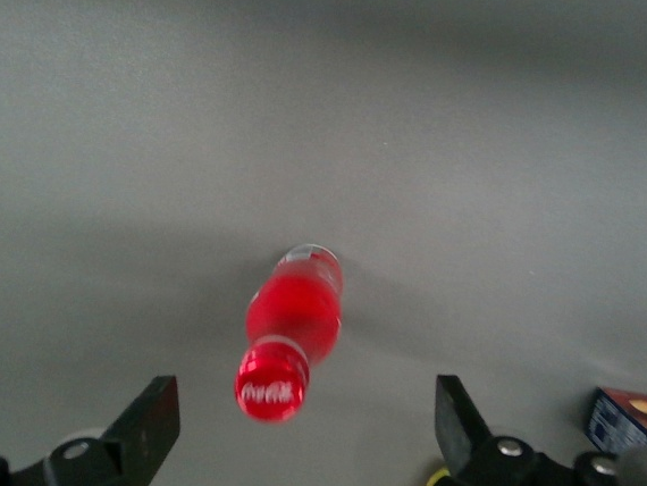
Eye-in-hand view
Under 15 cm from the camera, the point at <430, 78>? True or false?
false

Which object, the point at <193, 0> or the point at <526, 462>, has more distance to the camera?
the point at <193, 0>

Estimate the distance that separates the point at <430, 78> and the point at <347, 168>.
8.3 cm

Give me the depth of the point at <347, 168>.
30.7 cm

